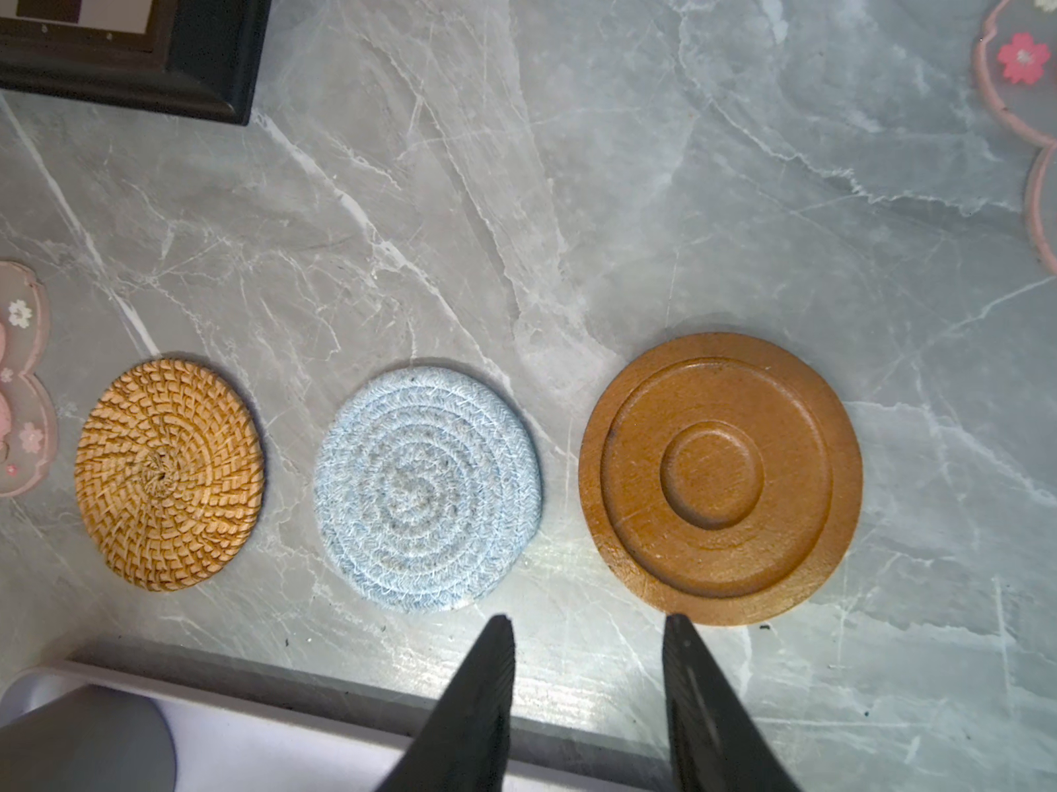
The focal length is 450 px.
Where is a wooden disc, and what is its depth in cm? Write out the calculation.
Position in the image: (719, 447)
Edges: (579, 479), (861, 479)
Size in pixels = 861 − 579 = 282 px
Physical size ≈ 11.1 cm
Depth = focal length × physical size ÷ size in pixels = 450 × 11.1 ÷ 282 = 17.7 cm
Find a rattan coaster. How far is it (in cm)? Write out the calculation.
Position in the image: (168, 466)
Edges: (136, 366), (201, 579)
Size in pixels = √((201 − 136)² + (579 − 366)²) = 223 px
Physical size ≈ 10.7 cm
Depth = focal length × physical size ÷ size in pixels = 450 × 10.7 ÷ 223 = 21.6 cm
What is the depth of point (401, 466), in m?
0.21
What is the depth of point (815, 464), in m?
0.17
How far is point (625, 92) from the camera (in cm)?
19.5
